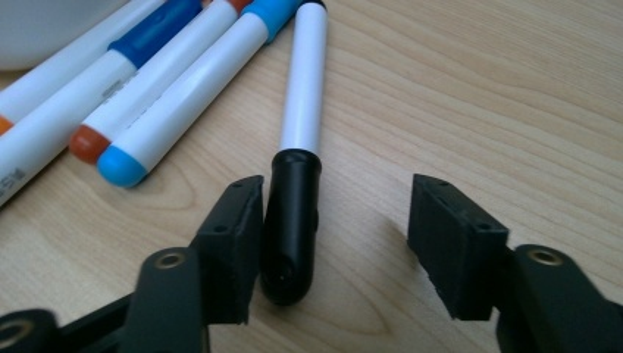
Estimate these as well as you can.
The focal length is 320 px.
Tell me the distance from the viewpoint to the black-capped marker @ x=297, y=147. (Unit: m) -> The black-capped marker @ x=297, y=147 sits 0.099 m from the camera.
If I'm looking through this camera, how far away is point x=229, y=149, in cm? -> Seen from the camera, point x=229, y=149 lies at a depth of 12.6 cm.
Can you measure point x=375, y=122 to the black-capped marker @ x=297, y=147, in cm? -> The estimated distance from the black-capped marker @ x=297, y=147 to point x=375, y=122 is 5.0 cm.
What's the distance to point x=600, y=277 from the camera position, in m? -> From the viewpoint of this photo, point x=600, y=277 is 0.109 m away.
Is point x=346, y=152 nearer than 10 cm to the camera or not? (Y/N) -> N
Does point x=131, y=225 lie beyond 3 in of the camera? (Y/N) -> Y
